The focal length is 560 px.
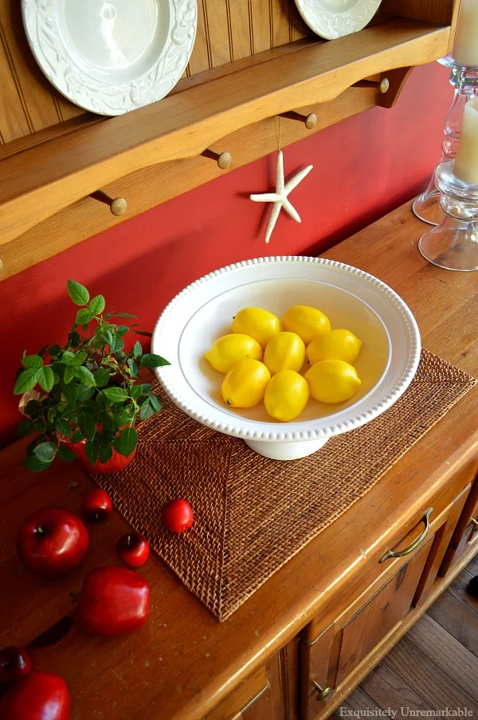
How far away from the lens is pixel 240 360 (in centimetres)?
88

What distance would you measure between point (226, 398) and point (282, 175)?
52 centimetres

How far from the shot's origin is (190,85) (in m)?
0.81

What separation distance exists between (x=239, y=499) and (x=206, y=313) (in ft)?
1.04

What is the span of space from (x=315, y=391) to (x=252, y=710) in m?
0.51

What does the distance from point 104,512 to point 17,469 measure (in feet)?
0.66

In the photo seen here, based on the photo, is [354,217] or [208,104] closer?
[208,104]

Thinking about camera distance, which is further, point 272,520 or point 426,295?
point 426,295

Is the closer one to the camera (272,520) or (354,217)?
(272,520)

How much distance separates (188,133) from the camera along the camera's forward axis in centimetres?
72

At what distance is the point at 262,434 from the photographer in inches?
30.2

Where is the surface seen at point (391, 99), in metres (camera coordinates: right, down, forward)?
(0.32, -0.55, 1.18)

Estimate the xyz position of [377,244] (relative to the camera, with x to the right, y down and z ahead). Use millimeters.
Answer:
(333, -279, 1360)

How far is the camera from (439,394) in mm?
1018

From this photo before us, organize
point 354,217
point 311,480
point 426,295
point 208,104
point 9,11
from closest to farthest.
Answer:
point 9,11
point 208,104
point 311,480
point 426,295
point 354,217

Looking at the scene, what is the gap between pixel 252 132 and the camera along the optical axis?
983 mm

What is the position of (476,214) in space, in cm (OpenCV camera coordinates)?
(55, -33, 130)

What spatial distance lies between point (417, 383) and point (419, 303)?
232 mm

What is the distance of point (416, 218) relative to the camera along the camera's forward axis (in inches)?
57.2

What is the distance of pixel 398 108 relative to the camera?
4.54 ft

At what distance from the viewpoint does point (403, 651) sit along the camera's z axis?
1466 mm

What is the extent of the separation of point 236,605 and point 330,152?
0.98m

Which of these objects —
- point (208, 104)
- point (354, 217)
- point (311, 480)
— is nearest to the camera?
point (208, 104)
